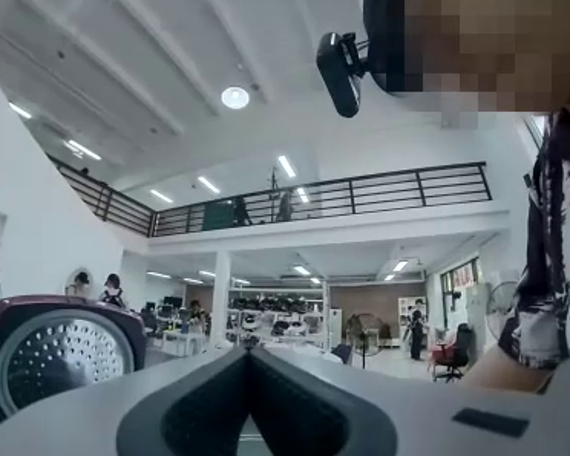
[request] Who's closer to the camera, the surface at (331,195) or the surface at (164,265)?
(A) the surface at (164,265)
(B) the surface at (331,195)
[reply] B
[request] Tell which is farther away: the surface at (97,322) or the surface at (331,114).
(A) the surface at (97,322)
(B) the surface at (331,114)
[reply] B
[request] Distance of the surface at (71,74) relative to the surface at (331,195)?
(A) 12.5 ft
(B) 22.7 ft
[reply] B
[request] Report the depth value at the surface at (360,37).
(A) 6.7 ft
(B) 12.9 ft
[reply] B
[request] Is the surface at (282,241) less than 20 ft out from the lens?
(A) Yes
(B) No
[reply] A
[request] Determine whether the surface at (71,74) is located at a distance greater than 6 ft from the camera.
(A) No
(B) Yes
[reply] B
